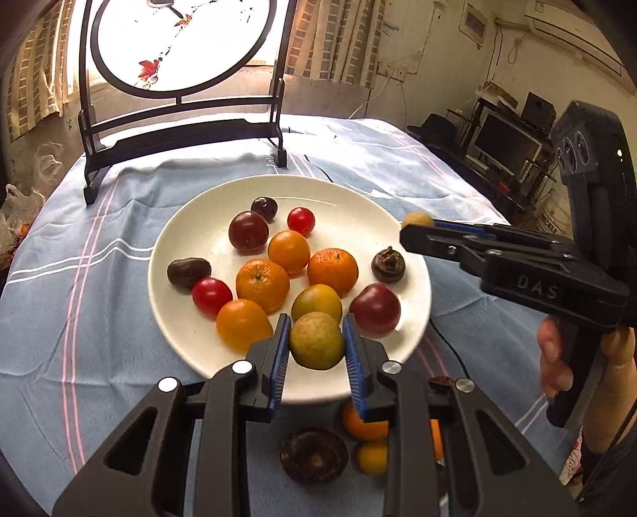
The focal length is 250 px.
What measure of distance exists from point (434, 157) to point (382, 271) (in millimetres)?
506

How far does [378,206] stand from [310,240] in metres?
0.09

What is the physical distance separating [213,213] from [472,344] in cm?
30.7

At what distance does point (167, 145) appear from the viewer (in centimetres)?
32.6

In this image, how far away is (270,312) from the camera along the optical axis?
7.27 inches

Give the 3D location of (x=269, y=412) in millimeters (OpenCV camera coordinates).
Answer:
(-14, 45, 62)

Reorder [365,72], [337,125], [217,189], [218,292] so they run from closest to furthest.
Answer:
[218,292] → [217,189] → [337,125] → [365,72]

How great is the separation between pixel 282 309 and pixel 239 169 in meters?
0.27

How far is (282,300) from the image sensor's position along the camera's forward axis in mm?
187

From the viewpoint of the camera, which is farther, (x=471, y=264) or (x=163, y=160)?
(x=163, y=160)

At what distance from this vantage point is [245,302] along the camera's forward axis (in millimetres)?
158

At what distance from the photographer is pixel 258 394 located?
6.7cm

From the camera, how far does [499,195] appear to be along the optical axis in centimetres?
82.1

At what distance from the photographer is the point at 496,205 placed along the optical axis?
85.1 centimetres

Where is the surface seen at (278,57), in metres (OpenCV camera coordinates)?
(-0.063, -0.340, 0.300)

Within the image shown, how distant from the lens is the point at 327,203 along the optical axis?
29.4cm

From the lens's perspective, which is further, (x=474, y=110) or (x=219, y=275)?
(x=474, y=110)
